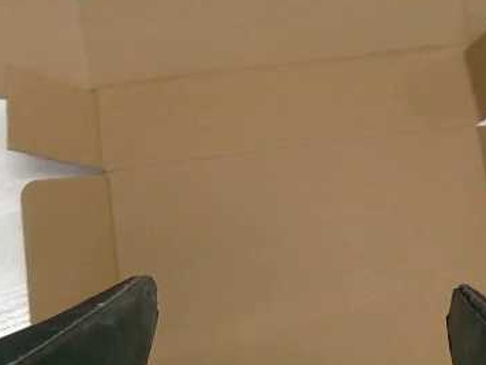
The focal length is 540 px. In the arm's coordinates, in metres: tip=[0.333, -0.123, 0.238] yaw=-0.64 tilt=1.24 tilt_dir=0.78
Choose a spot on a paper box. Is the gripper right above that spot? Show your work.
Paper box: at (294, 130)
Spot straight below the gripper: (180, 356)
Offset right in the picture ≈ 0.053 m
Offset up in the picture ≈ 0.144 m
Picture right, in the arm's axes = (cos(yaw), sin(yaw)) = (cos(-0.64), sin(-0.64)) = (0.802, -0.597)
Picture up, in the arm's axes = (-sin(yaw), cos(yaw)) = (0.597, 0.802)
Move = offset right · picture right + offset up · picture up = 0.053 · (0.802, -0.597) + 0.144 · (0.597, 0.802) = (0.128, 0.084) m
Target = tip + move = (0.333, -0.123) + (0.128, 0.084) = (0.461, -0.039) m
Length of the move = √(0.128² + 0.084²) = 0.153 m
Lined up (within 0.02 m)? 0.153 ≥ 0.02, so no
